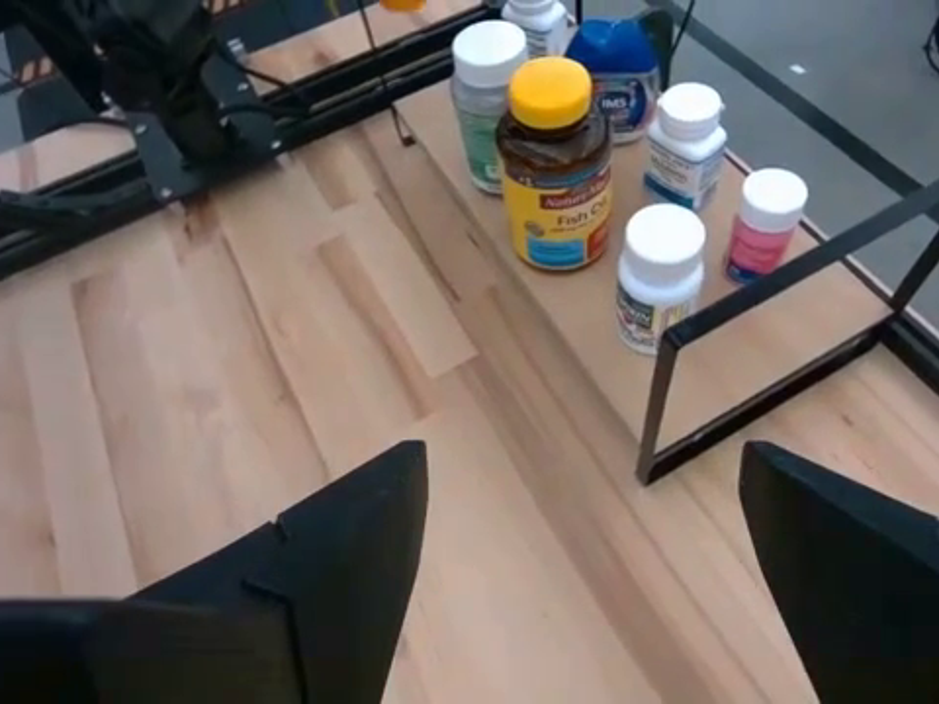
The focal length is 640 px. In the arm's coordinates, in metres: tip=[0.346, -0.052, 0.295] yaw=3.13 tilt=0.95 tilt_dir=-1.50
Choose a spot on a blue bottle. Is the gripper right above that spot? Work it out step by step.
Blue bottle: at (617, 73)
Going straight down, the gripper lands at: (608, 680)
Error right in the image ≈ 0.032 m
Error up in the image ≈ 0.384 m
Image right, in the arm's axes = (cos(yaw), sin(yaw)) = (cos(3.13), sin(3.13)) = (-1.000, 0.012)
Image up, in the arm's axes = (-sin(yaw), cos(yaw)) = (-0.012, -1.000)
Move = error right × image right + error up × image up = 0.032 × (-1.000, 0.012) + 0.384 × (-0.012, -1.000) = (-0.037, -0.384) m
New position = tip + move = (0.346, -0.052) + (-0.037, -0.384) = (0.309, -0.436) m
Length of the move = √((-0.037)² + (-0.384)²) = 0.386 m
Lined up (within 0.02 m)? 0.386 ≥ 0.02, so no
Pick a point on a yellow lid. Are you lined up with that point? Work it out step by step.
Yellow lid: at (550, 92)
Going straight down, the gripper lands at: (608, 680)
Error right in the image ≈ -0.013 m
Error up in the image ≈ 0.279 m
Image right, in the arm's axes = (cos(yaw), sin(yaw)) = (cos(3.13), sin(3.13)) = (-1.000, 0.012)
Image up, in the arm's axes = (-sin(yaw), cos(yaw)) = (-0.012, -1.000)
Move = error right × image right + error up × image up = -0.013 × (-1.000, 0.012) + 0.279 × (-0.012, -1.000) = (0.010, -0.279) m
New position = tip + move = (0.346, -0.052) + (0.010, -0.279) = (0.356, -0.331) m
Length of the move = √(0.010² + (-0.279)²) = 0.279 m
Lined up (within 0.02 m)? 0.279 ≥ 0.02, so no
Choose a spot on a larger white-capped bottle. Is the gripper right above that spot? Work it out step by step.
Larger white-capped bottle: at (490, 98)
Going straight down, the gripper lands at: (608, 680)
Error right in the image ≈ -0.057 m
Error up in the image ≈ 0.334 m
Image right, in the arm's axes = (cos(yaw), sin(yaw)) = (cos(3.13), sin(3.13)) = (-1.000, 0.012)
Image up, in the arm's axes = (-sin(yaw), cos(yaw)) = (-0.012, -1.000)
Move = error right × image right + error up × image up = -0.057 × (-1.000, 0.012) + 0.334 × (-0.012, -1.000) = (0.053, -0.335) m
New position = tip + move = (0.346, -0.052) + (0.053, -0.335) = (0.399, -0.387) m
Length of the move = √(0.053² + (-0.335)²) = 0.339 m
Lined up (within 0.02 m)? 0.339 ≥ 0.02, so no
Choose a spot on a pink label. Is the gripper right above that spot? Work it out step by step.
Pink label: at (760, 243)
Going straight down, the gripper lands at: (608, 680)
Error right in the image ≈ 0.110 m
Error up in the image ≈ 0.234 m
Image right, in the arm's axes = (cos(yaw), sin(yaw)) = (cos(3.13), sin(3.13)) = (-1.000, 0.012)
Image up, in the arm's axes = (-sin(yaw), cos(yaw)) = (-0.012, -1.000)
Move = error right × image right + error up × image up = 0.110 × (-1.000, 0.012) + 0.234 × (-0.012, -1.000) = (-0.113, -0.233) m
New position = tip + move = (0.346, -0.052) + (-0.113, -0.233) = (0.233, -0.285) m
Length of the move = √((-0.113)² + (-0.233)²) = 0.259 m
Lined up (within 0.02 m)? 0.259 ≥ 0.02, so no
